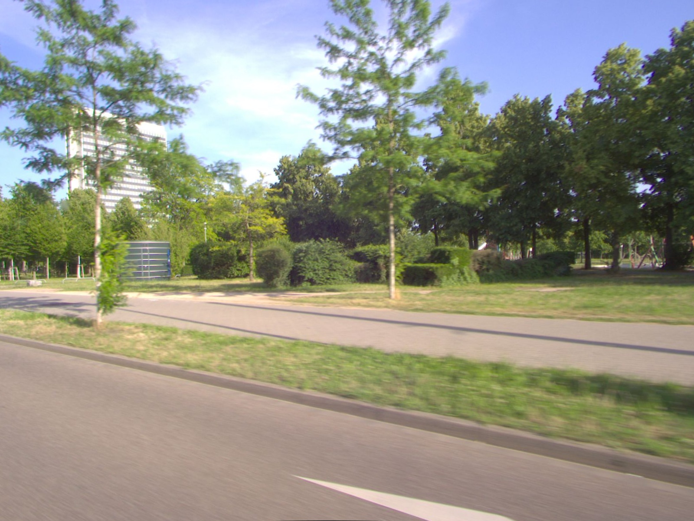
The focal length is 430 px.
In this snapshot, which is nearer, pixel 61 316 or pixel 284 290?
pixel 61 316

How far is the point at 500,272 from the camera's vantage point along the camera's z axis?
21013 millimetres

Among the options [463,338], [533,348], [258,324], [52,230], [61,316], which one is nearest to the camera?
[533,348]

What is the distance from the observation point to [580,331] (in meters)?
7.69

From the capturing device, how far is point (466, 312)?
10.2 metres

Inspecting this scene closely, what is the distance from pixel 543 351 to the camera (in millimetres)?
6308

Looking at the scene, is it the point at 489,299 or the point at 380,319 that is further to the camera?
the point at 489,299

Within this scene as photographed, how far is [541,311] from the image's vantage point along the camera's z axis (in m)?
10.2

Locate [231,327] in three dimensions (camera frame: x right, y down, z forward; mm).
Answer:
(-2456, 1367, 8893)

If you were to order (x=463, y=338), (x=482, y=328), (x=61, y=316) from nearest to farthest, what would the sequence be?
(x=463, y=338) → (x=482, y=328) → (x=61, y=316)

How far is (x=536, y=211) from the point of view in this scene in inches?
1018

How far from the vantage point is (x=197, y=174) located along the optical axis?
825cm

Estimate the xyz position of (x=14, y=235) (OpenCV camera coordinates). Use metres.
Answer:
(-31.12, -2.25, 38.41)

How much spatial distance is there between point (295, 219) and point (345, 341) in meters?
44.2

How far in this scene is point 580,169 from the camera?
21442 millimetres

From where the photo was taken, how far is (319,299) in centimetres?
1439

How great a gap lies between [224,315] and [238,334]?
9.35ft

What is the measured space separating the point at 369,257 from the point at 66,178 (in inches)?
643

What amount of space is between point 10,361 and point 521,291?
14701 millimetres

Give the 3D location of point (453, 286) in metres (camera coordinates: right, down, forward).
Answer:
(4.62, 1.12, 18.83)

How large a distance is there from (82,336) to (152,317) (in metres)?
1.72

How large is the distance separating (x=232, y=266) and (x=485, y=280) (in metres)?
18.1

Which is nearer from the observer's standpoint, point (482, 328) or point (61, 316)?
point (482, 328)
